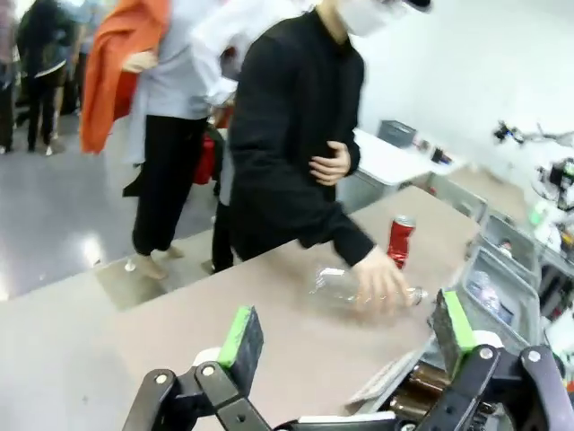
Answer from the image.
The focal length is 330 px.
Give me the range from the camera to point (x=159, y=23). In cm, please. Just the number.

83.0

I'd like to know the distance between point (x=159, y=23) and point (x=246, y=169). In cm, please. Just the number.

65.9

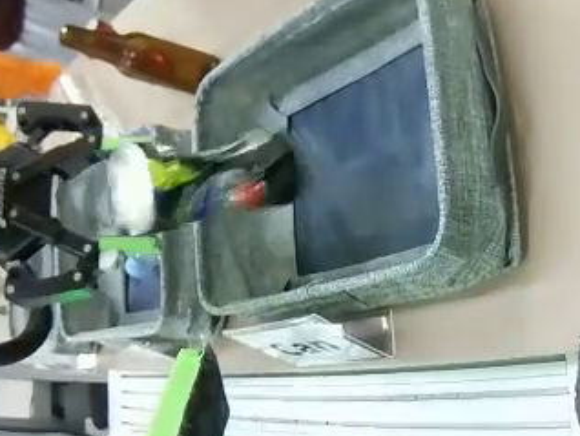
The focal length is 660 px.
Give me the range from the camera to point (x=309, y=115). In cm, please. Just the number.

61.5

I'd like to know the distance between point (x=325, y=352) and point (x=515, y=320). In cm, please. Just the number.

16.0

